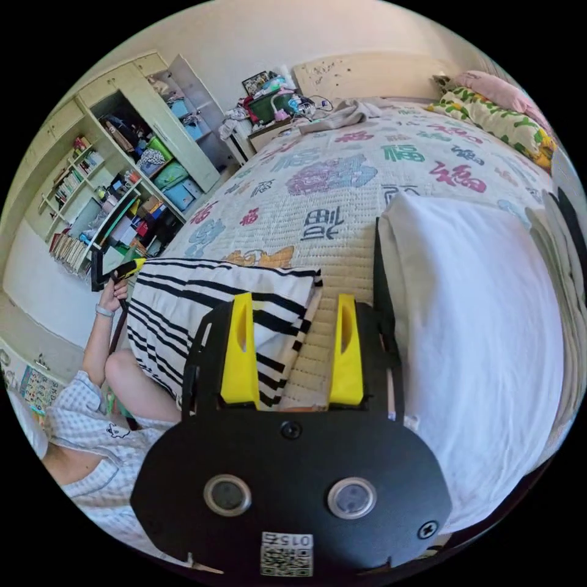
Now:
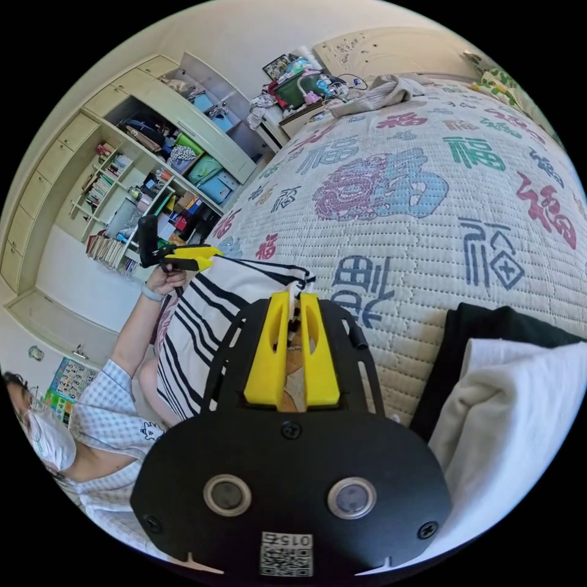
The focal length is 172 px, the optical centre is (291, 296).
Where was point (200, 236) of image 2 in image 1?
[160, 244]
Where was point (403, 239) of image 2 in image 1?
[347, 197]
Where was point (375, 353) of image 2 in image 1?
[338, 249]
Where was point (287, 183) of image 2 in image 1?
[262, 178]
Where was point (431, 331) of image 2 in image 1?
[369, 232]
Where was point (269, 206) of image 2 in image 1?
[249, 193]
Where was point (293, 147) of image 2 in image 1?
[264, 155]
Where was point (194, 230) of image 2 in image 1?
[154, 237]
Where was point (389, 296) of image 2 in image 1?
[341, 223]
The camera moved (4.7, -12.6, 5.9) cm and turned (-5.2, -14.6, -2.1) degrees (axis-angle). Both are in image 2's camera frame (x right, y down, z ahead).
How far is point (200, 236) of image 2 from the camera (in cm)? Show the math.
In image 1: (160, 244)
Lens distortion: too large to triangulate
Depth by eye ~ 219.5 cm
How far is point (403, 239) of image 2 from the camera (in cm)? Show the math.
In image 1: (347, 197)
Lens distortion: too large to triangulate
Depth by eye ~ 14.8 cm
